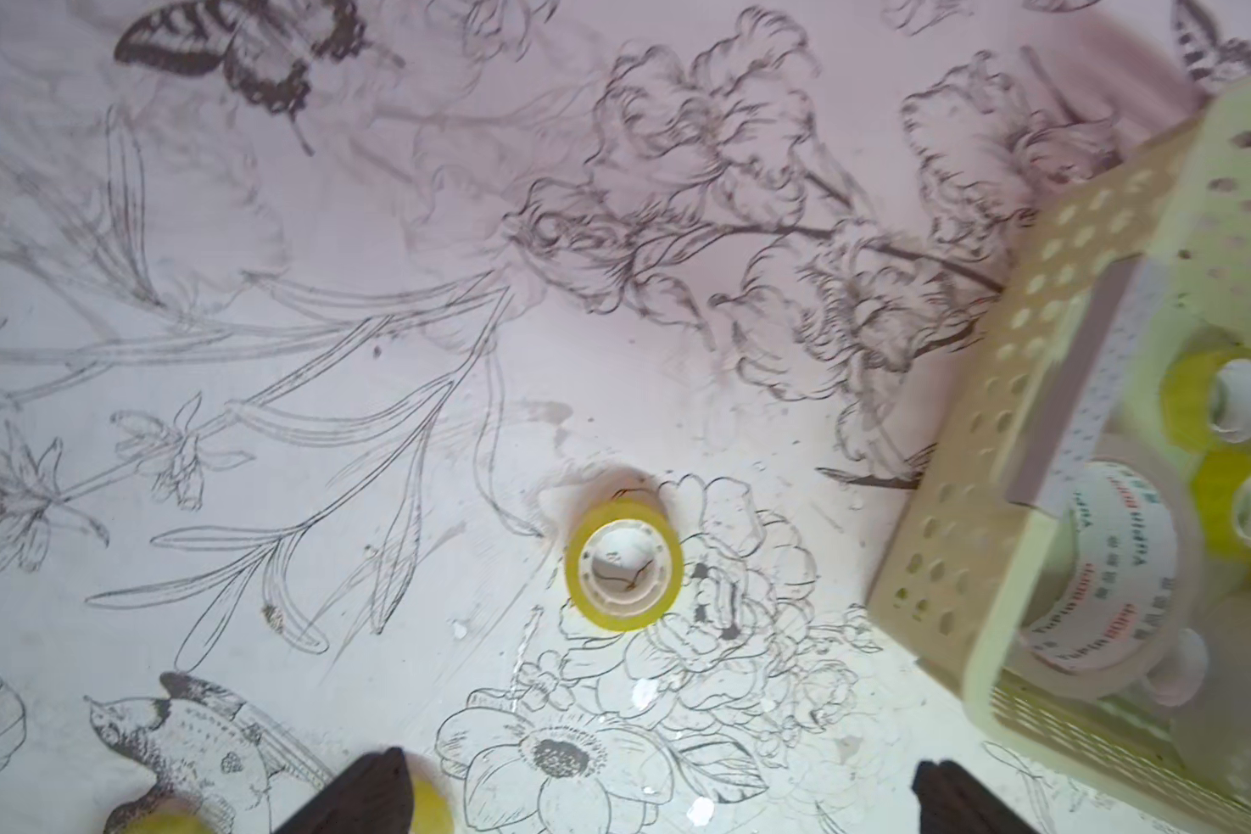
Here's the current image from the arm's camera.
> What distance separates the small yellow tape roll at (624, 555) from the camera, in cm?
23.9
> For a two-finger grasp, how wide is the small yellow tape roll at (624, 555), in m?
0.046
